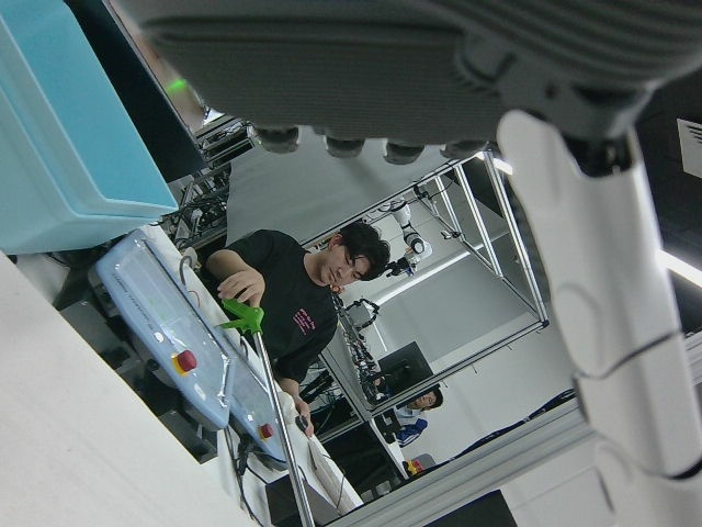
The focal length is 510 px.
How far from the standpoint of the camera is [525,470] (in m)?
0.71

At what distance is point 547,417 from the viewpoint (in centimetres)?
71.7

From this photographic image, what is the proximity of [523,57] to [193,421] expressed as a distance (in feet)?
2.50

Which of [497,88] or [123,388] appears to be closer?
[497,88]

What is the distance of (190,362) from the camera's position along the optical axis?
2.292 feet

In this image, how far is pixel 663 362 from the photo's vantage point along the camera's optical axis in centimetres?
9.1

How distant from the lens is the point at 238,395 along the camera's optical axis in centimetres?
103.5

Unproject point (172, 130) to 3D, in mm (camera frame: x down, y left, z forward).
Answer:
(-208, 285, 802)

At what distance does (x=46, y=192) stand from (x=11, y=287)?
9.7 centimetres

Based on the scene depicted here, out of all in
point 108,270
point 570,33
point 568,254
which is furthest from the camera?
point 108,270

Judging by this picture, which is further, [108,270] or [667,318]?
[108,270]

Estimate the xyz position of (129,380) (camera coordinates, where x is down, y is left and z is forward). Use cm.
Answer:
(16.8, 31.4, 71.5)

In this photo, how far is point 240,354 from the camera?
46.74 inches

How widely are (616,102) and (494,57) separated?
18 millimetres

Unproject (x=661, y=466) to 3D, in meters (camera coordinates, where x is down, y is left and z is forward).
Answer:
(0.040, -0.061, 0.100)

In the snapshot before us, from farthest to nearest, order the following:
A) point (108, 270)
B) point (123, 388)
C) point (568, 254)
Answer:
point (108, 270) > point (123, 388) > point (568, 254)

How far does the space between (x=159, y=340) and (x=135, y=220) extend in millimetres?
166

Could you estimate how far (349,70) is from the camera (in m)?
0.08

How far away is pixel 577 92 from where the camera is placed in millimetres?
72

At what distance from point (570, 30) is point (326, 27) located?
33mm

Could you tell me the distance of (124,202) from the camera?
54.1 cm

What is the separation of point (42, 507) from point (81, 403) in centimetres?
11.9
